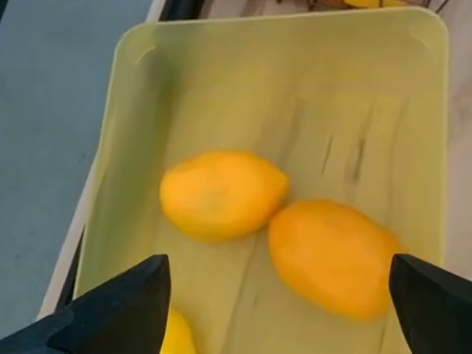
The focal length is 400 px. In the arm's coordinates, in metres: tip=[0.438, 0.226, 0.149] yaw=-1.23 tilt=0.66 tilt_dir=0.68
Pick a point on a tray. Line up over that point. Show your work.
Tray: pixel (406, 116)
Spot straight below the gripper: (313, 294)
Offset right in the picture ≈ 0.061 m
Offset up in the picture ≈ 0.113 m
Picture right, in the arm's axes = (cos(yaw), sin(yaw)) = (cos(-1.23), sin(-1.23)) = (0.334, -0.942)
Picture up, in the arm's axes = (-sin(yaw), cos(yaw)) = (0.942, 0.334)
Move = offset right × picture right + offset up × picture up = 0.061 × (0.334, -0.942) + 0.113 × (0.942, 0.334) = (0.127, -0.020) m
Goal = tip + move = (0.438, 0.226) + (0.127, -0.020) = (0.565, 0.206) m
Distance to move = √(0.127² + (-0.020)²) = 0.129 m
Lined up to begin with (within 0.02 m)? 0.129 ≥ 0.02, so no
